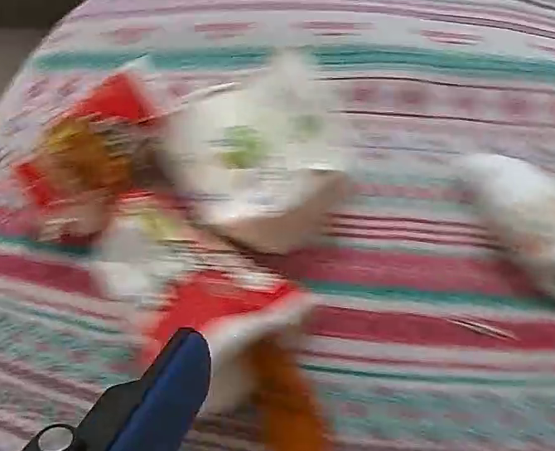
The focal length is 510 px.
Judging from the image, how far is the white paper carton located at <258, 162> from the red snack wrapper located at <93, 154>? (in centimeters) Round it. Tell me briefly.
Around 8 centimeters, point to point.
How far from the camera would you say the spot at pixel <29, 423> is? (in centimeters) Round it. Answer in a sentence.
I'd say 21 centimeters.
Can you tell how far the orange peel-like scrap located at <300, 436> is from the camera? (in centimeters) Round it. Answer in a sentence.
It's roughly 19 centimeters from the lens.
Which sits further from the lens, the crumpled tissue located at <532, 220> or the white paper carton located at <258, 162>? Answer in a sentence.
The white paper carton, it's more distant.
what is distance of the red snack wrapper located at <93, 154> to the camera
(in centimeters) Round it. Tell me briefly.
Depth: 24 centimeters.
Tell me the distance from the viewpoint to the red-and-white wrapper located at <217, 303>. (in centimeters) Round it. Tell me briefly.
Approximately 17 centimeters.
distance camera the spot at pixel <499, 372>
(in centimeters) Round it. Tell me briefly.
19 centimeters or so.
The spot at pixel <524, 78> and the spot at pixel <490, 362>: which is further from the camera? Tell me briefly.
Farther: the spot at pixel <524, 78>
